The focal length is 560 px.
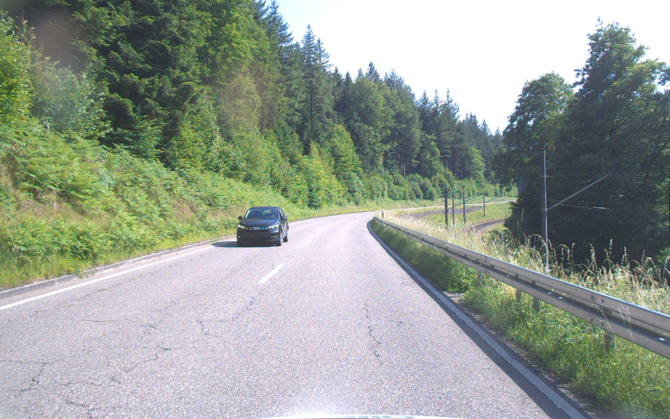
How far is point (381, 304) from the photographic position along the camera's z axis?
925 cm

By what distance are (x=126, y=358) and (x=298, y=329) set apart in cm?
223

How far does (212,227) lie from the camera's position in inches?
976

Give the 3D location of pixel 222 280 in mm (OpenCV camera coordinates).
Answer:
(-2494, 1496, 11948)

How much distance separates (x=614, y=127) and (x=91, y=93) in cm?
5231

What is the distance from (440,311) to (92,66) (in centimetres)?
2014

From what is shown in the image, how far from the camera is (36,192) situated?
45.7ft

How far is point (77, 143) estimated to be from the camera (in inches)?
748

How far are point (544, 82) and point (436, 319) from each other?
79098 mm

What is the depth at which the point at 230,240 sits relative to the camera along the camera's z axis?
2660cm

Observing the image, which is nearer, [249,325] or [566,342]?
[566,342]

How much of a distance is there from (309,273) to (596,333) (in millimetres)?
8348

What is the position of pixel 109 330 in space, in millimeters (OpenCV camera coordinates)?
(-2913, 1491, 7112)

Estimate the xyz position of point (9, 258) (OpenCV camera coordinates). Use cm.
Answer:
(-576, 87, 981)

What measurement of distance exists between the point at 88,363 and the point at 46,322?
239 cm

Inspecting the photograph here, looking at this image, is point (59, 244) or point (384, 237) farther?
point (384, 237)

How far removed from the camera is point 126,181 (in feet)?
65.0

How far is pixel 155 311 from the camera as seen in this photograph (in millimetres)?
8399

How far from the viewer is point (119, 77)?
25.6 m

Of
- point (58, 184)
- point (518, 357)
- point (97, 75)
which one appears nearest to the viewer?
point (518, 357)

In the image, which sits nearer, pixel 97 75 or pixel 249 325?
pixel 249 325

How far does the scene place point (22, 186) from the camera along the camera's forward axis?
12.8 meters

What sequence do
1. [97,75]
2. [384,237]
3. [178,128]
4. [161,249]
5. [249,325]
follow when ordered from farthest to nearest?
[178,128] → [384,237] → [97,75] → [161,249] → [249,325]
